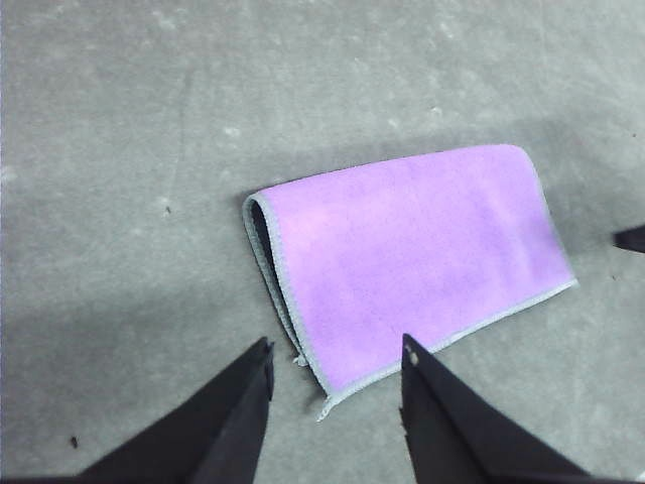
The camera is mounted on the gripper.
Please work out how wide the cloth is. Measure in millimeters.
Looks like 132 mm.

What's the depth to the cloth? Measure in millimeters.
Roughly 315 mm from the viewpoint.

